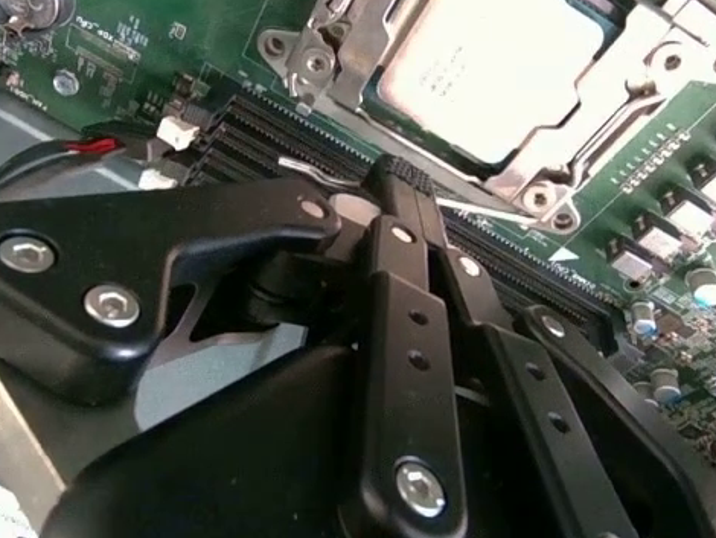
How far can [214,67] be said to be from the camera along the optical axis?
0.164m

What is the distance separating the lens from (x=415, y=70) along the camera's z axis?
144mm

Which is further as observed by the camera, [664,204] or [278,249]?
[664,204]

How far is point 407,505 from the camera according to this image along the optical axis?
0.063 m

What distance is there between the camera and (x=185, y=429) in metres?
0.066

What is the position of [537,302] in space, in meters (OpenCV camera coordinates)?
(0.056, 0.010, 0.189)

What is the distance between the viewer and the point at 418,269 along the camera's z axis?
4.51 inches

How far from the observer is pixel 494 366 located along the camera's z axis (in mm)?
96

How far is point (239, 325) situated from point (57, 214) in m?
0.040

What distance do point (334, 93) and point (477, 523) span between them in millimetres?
112

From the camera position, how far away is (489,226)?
0.587ft

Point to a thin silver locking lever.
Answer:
(483, 211)

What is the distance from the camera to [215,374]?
0.563ft

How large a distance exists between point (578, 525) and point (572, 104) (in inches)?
4.09

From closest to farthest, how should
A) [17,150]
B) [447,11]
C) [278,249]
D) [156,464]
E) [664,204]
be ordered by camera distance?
[156,464] → [278,249] → [447,11] → [664,204] → [17,150]

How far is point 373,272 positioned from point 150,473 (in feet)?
0.178

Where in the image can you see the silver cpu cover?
[674,41]

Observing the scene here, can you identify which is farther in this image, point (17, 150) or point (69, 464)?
point (17, 150)

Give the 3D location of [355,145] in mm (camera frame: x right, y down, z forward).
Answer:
(-1, -35, 170)
